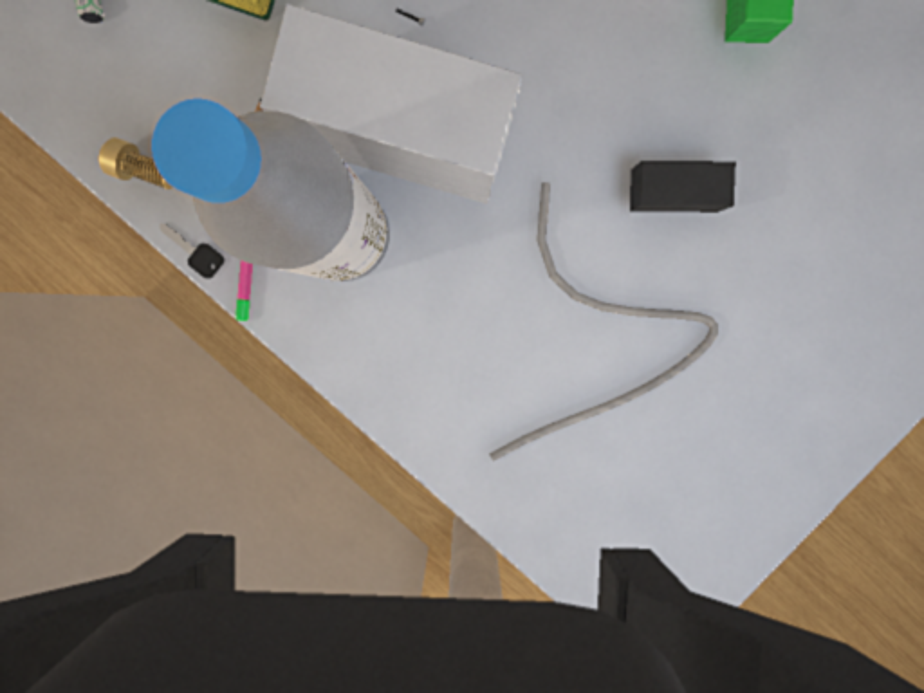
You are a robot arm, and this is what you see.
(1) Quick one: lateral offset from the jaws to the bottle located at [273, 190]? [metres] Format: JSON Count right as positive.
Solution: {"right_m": -0.059}
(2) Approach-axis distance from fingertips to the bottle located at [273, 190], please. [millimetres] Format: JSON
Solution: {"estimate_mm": 83}
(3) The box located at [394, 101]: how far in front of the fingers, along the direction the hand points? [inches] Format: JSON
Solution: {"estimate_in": 7.0}
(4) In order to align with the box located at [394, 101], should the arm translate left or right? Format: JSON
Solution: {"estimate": "left"}
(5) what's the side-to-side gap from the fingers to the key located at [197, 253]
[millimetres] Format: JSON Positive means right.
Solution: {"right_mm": -172}
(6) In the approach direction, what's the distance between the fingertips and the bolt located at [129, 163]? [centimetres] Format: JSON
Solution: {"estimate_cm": 24.2}
